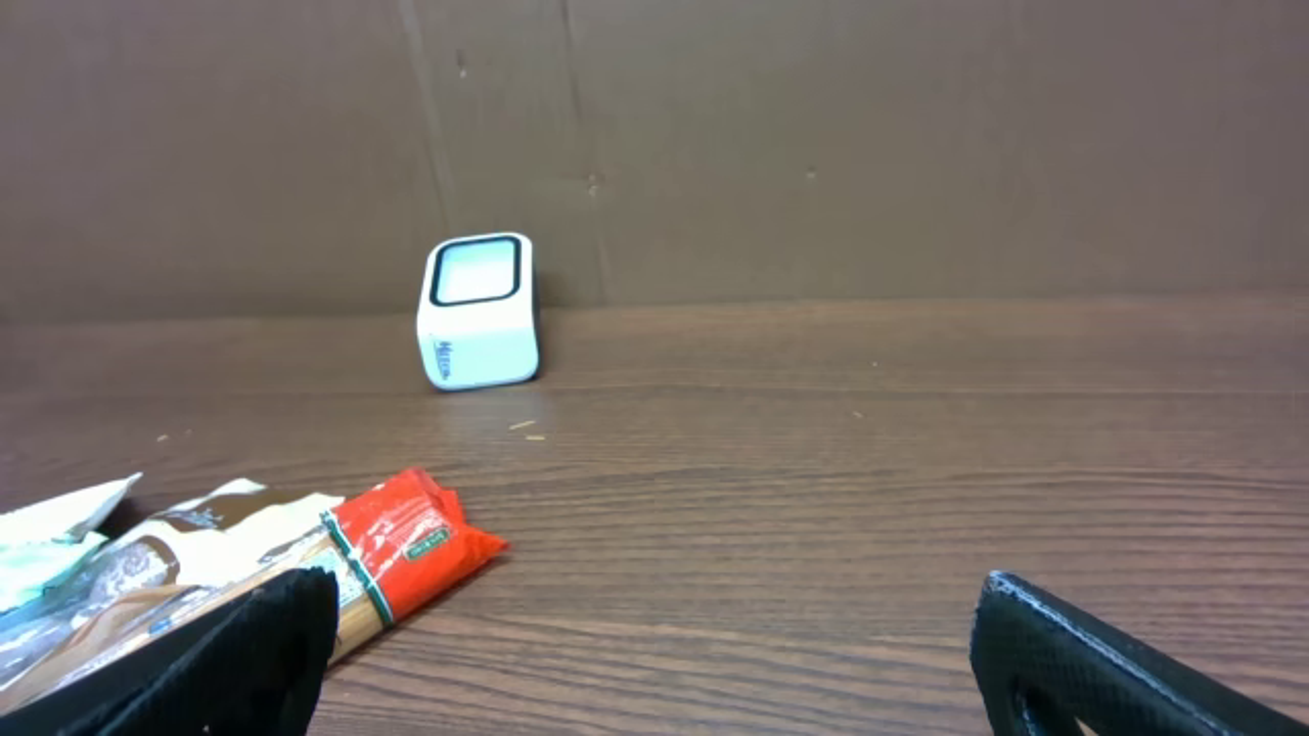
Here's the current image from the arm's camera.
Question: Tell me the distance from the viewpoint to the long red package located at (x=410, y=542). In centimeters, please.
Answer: 32.5 centimeters

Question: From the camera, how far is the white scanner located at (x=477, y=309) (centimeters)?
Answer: 51.4 centimeters

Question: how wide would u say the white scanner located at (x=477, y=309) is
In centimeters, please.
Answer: 9.0 centimeters

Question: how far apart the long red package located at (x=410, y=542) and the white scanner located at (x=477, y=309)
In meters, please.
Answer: 0.231 meters

